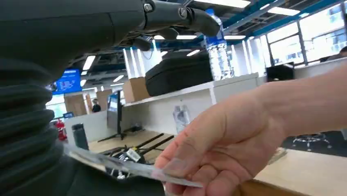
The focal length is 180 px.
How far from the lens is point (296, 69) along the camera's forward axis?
2278mm

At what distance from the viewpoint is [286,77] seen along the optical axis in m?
2.335

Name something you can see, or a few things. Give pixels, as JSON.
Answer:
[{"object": "thin pale card", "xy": [122, 165]}]

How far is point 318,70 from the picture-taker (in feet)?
6.854
